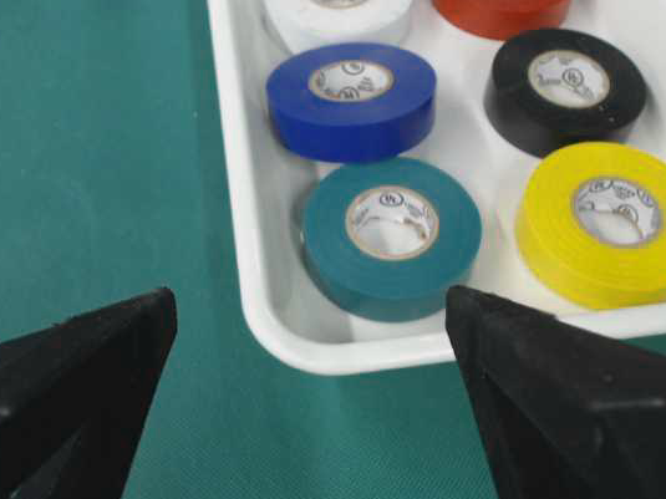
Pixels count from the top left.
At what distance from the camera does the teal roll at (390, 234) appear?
About 34.2 centimeters from the camera.

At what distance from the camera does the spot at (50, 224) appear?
About 34.5 centimeters from the camera.

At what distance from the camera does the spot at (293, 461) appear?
About 28.6 centimeters from the camera.

